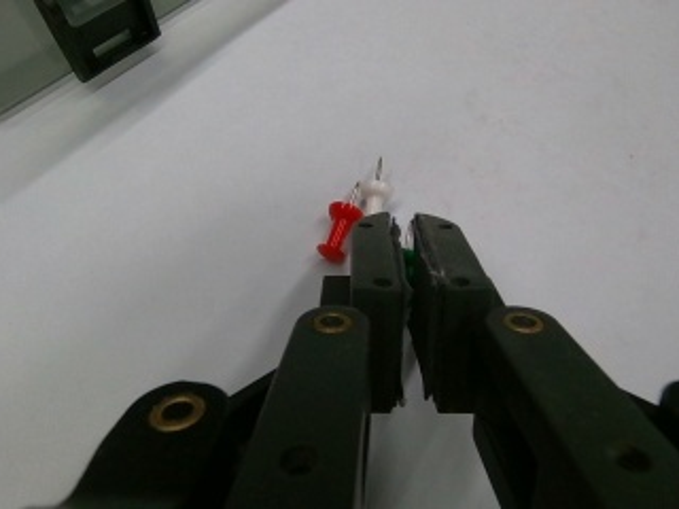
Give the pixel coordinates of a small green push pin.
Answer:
(408, 257)

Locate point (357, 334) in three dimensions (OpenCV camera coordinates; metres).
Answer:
(0.003, 0.012, 0.068)

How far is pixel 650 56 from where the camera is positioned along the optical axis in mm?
163

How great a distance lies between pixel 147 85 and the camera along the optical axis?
5.40 inches

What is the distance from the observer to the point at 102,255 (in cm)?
11.2

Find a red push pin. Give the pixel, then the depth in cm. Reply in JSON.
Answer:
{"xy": [340, 230], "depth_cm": 11.2}

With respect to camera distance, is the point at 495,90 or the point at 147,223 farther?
the point at 495,90

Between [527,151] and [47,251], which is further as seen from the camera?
[527,151]

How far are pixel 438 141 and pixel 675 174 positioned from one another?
0.252ft

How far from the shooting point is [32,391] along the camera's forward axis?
0.097 metres

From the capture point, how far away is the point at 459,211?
12.5 cm

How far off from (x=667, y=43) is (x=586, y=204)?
0.310 feet

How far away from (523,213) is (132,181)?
0.343 ft

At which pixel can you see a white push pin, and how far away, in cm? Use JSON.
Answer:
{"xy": [374, 194], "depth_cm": 11.9}

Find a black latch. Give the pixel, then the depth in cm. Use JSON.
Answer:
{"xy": [98, 32], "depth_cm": 12.6}

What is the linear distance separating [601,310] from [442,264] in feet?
0.197

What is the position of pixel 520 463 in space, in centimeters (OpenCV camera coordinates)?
(2.6, 3.0, 6.5)

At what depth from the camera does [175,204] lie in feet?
0.392

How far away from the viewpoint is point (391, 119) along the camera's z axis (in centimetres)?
13.8

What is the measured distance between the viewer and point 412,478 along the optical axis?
3.68 inches

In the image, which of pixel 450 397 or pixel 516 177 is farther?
pixel 516 177
